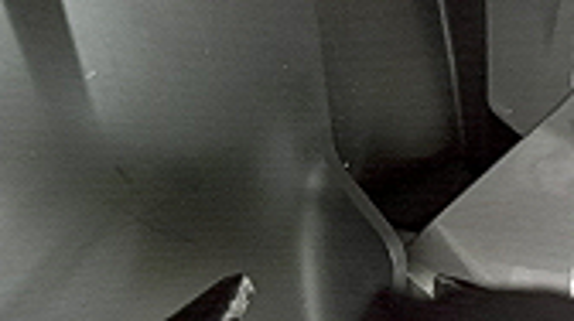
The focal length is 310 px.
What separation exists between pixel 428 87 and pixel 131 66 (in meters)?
0.258

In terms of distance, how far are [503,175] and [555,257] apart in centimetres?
4.3

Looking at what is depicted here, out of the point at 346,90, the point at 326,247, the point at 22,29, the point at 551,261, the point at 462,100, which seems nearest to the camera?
the point at 22,29

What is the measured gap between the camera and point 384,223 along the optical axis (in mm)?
173

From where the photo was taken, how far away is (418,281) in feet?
0.586

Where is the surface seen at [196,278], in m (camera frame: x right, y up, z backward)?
(-0.044, -0.055, -0.155)

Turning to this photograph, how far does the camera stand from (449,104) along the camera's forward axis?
30.4 centimetres

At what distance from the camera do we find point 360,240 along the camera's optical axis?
0.177m

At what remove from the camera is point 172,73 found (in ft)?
0.454

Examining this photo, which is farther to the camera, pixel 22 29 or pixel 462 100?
pixel 462 100

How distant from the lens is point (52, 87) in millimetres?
116

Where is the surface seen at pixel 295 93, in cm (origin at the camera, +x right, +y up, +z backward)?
(0.7, 4.3, -17.5)

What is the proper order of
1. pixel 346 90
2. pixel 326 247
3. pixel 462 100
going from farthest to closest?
pixel 462 100 → pixel 346 90 → pixel 326 247

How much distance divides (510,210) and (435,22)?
215 mm

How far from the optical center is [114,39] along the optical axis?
0.409ft

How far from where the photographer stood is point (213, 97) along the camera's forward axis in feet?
0.492

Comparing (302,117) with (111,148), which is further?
(302,117)

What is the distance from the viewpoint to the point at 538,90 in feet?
1.116

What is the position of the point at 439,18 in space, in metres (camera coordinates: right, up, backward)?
(0.147, 0.142, -0.288)

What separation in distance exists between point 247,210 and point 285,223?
27 mm

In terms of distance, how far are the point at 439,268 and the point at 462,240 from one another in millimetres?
22

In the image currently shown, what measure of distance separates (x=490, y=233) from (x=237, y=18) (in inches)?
6.52

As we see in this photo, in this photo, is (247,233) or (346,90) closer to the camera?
(247,233)
